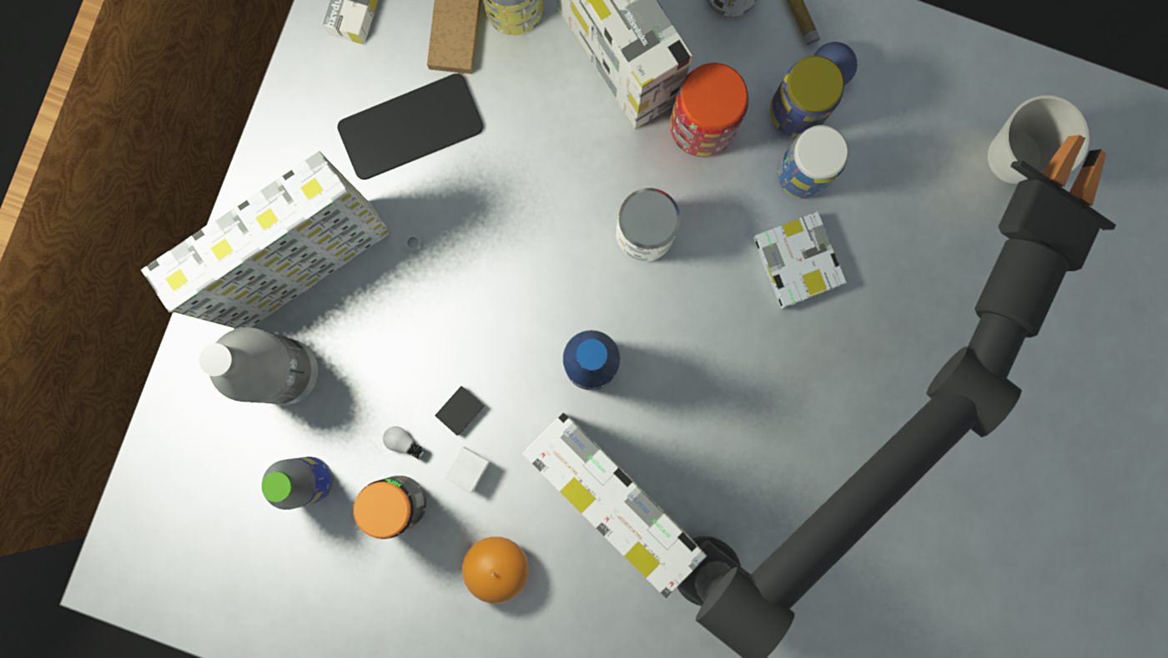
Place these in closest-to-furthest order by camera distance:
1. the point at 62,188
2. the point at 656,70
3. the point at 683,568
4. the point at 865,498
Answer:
the point at 865,498, the point at 683,568, the point at 656,70, the point at 62,188

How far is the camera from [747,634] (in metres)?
1.159

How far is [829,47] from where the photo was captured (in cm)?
156.4

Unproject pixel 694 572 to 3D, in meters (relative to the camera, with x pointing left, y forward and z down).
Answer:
(-0.114, 1.438, 0.251)

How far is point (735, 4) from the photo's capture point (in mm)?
1560

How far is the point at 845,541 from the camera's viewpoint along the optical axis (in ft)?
3.933

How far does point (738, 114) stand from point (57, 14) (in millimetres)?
1512

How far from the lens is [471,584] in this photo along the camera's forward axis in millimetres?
1513

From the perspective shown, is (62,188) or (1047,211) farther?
(62,188)

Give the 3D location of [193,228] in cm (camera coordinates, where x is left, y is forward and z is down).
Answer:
(56.4, 200.6, -14.5)

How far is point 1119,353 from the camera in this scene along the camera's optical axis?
1587 mm

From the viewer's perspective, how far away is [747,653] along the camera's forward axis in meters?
1.167

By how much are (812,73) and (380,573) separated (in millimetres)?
727

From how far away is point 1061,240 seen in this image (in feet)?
4.203

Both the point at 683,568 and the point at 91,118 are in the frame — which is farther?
the point at 91,118

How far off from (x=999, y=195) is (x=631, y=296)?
1.439ft

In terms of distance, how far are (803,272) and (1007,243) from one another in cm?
31.5
